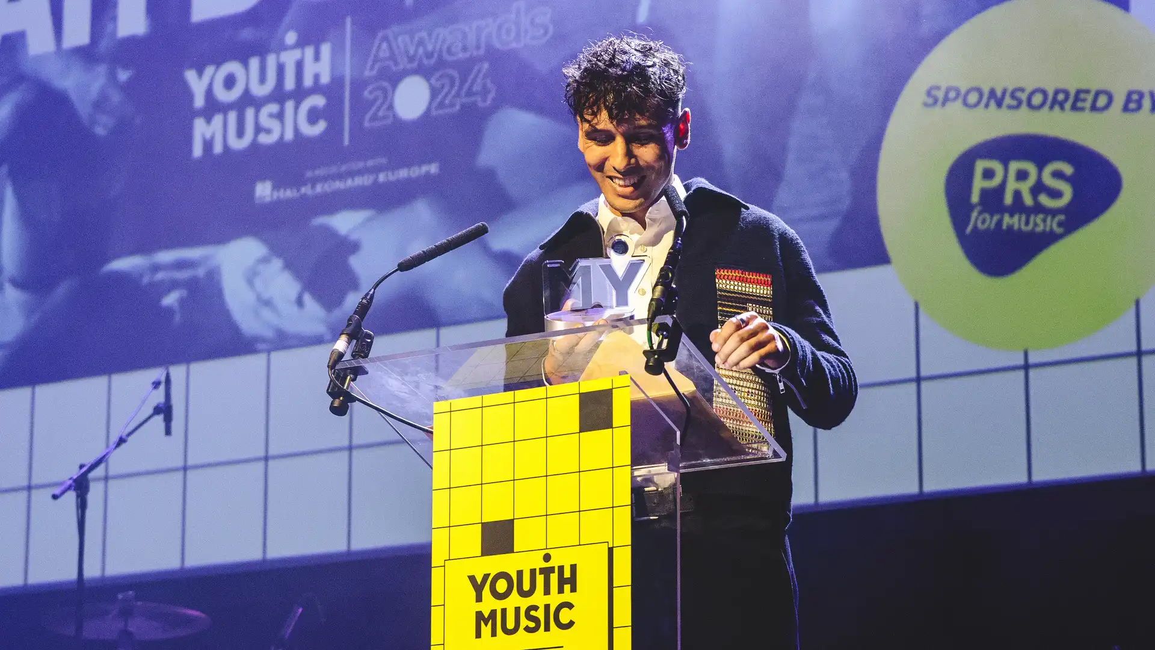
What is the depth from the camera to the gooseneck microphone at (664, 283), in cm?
501.7
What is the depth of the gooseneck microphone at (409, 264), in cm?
543.6
